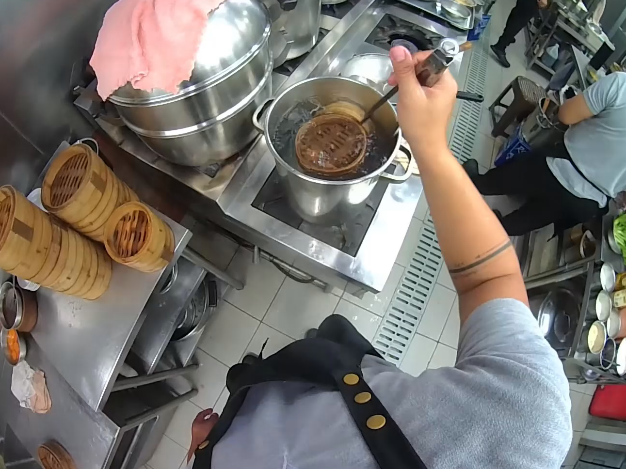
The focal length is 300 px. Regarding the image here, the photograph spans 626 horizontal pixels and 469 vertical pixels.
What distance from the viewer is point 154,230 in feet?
1.945

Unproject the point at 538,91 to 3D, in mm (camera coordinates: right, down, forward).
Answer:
(1629, -989, 1500)

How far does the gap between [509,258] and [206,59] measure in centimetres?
62.0

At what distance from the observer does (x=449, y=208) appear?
1.177ft

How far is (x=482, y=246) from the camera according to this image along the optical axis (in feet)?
1.152

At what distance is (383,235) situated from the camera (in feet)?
2.588

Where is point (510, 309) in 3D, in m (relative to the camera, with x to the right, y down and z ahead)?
(0.221, 0.089, 0.275)

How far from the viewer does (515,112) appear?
165.0 cm

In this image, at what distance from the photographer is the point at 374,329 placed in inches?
59.53

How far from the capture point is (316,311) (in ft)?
4.921

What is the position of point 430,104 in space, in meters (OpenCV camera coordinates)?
(0.136, -0.148, 0.303)

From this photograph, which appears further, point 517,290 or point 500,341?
point 517,290

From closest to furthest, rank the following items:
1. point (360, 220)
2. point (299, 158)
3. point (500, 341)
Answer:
point (500, 341)
point (299, 158)
point (360, 220)

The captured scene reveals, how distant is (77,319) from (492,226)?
984mm

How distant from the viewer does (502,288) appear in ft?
1.130

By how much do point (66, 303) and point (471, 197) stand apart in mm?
1008

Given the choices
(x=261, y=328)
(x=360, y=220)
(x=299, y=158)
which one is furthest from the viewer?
(x=261, y=328)

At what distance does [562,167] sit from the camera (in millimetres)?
826

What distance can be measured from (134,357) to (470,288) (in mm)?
1199

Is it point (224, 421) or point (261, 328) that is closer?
point (224, 421)

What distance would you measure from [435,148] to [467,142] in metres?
1.877

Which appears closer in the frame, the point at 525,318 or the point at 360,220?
the point at 525,318

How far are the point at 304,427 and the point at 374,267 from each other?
1.832 ft
